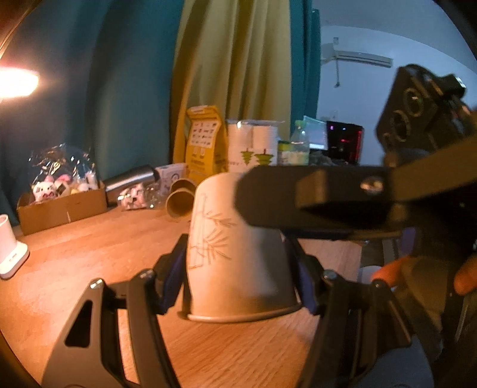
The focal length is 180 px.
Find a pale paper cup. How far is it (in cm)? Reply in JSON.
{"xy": [239, 275], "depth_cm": 7.2}
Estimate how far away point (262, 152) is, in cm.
48.2
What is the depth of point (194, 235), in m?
0.092
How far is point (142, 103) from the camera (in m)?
0.431
